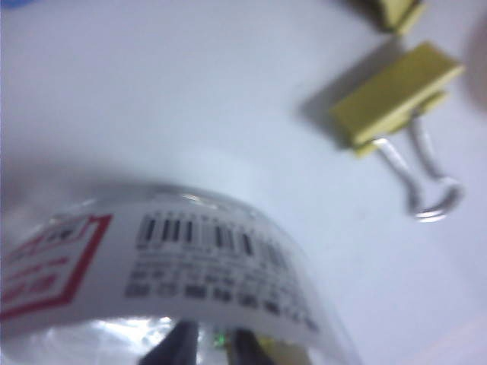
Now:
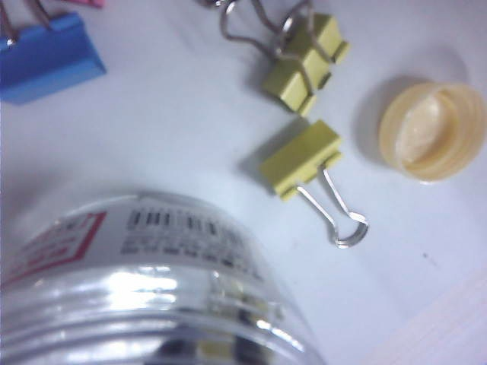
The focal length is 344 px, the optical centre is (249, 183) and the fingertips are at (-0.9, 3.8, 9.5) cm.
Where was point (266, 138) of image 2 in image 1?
[343, 70]
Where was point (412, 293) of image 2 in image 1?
out of view
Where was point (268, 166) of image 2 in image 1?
[341, 112]
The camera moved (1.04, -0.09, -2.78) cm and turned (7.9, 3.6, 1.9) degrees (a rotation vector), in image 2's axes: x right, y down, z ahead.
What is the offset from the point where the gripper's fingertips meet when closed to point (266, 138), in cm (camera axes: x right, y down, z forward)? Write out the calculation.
In image 1: (343, 70)
Lens distortion: small
Corrected for the turn = (343, 70) rotated by (-7.9, -3.6, -1.9) degrees = (314, 119)
Parallax in x = 314 - 266 = 48 px
Pixels from centre = 314 - 249 = 65 px
Depth = (focal length · move right - pixels from centre · move ahead) / parallax = (344 · 1.04 - 65 · (-2.78)) / 48 = (357.76 - (-180.7)) / 48 = 538.46 / 48 = 11.2 cm
Right of the camera = (x - centre x) · depth / focal length = (266 - 249) · 11.2 / 344 = 0.6 cm
Down from the camera = (y - centre y) · depth / focal length = (138 - 183) · 11.2 / 344 = -1.5 cm
Offset = (right, down, depth) - fingertips = (0.6, -1.5, 11.2) - (-0.9, 3.8, 9.5) = (1.5, -5.3, 1.7) cm
Would the fingertips close on that exact spot? no
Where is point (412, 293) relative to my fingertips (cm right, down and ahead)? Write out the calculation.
In image 1: out of view, so can't triangulate
Depth ≈ 14.6 cm
Right of the camera = (x - centre x) · depth / focal length = (412 - 249) · 14.6 / 344 = 6.9 cm
Down from the camera = (y - centre y) · depth / focal length = (293 - 183) · 14.6 / 344 = 4.7 cm
Offset = (right, down, depth) - fingertips = (6.9, 4.7, 14.6) - (-0.9, 3.8, 9.5) = (7.8, 0.9, 5.1) cm
Would the fingertips close on that exact spot? no
